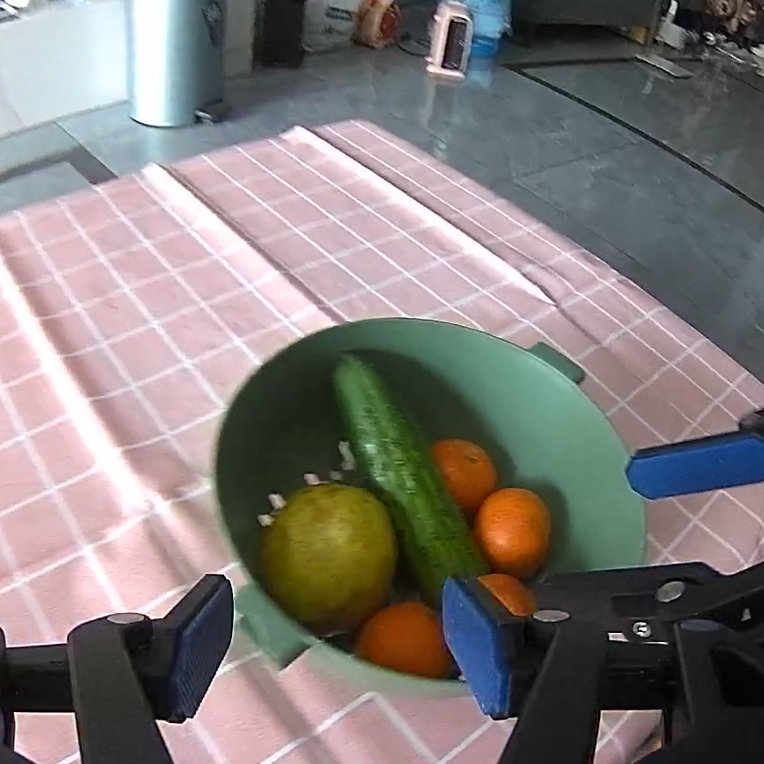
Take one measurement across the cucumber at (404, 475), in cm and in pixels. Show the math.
Real size ~ 3.1 cm
Edge pixels: (374, 491), (432, 462)
Size in the image = sqrt((432 - 374)**2 + (491 - 462)**2) = 65 px
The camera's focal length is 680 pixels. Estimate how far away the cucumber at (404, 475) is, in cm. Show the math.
Distance = focal length * real size / size in the image = 680 * 3.1 / 65 = 32.4 cm
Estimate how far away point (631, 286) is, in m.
0.552
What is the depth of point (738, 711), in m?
0.062
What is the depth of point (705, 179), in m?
1.794
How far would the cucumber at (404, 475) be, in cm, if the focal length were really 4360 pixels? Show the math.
Distance = focal length * real size / size in the image = 4360 * 3.1 / 65 = 207.9 cm
